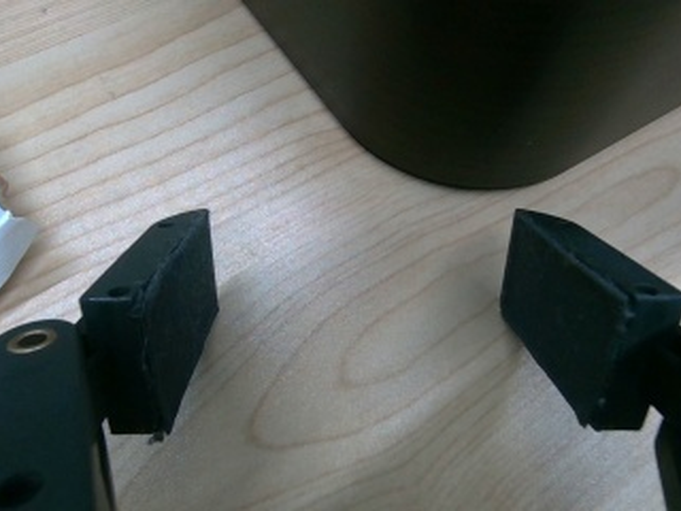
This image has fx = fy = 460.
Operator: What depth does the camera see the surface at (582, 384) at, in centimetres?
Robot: That's 7.0 centimetres.
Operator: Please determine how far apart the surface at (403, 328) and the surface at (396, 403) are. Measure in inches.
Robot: Looks like 0.6 inches.
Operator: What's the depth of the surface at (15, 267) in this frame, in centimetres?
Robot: Roughly 10.5 centimetres.
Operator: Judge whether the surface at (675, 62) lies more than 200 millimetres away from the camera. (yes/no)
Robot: No
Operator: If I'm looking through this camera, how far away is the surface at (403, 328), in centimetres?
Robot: Around 10.2 centimetres.
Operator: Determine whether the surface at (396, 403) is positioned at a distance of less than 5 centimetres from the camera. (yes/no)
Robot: No
